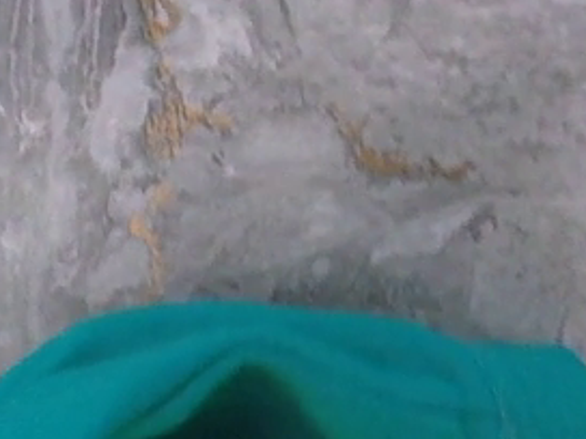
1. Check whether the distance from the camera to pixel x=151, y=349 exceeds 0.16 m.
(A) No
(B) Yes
(A)
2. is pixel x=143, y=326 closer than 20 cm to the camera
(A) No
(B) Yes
(B)
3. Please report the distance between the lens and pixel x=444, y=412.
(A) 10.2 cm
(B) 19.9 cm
(A)
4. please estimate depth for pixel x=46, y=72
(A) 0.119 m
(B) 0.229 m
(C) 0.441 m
(A)
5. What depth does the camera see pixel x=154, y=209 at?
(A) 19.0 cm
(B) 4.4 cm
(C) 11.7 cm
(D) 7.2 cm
(C)
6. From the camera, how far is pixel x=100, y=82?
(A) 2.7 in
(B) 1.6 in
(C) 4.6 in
(C)
